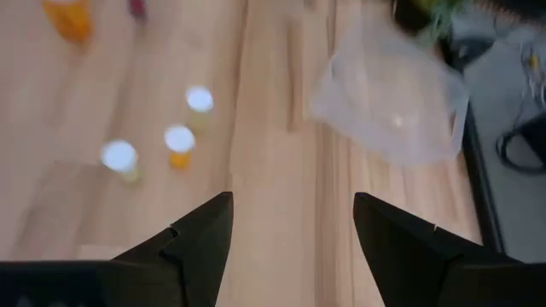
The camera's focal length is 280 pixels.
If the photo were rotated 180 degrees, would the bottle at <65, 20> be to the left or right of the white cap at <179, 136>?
right
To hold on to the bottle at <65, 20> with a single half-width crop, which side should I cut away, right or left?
right
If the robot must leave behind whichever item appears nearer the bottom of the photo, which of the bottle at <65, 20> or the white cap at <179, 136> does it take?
the bottle
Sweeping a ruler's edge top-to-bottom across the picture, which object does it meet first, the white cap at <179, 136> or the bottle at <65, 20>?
the bottle
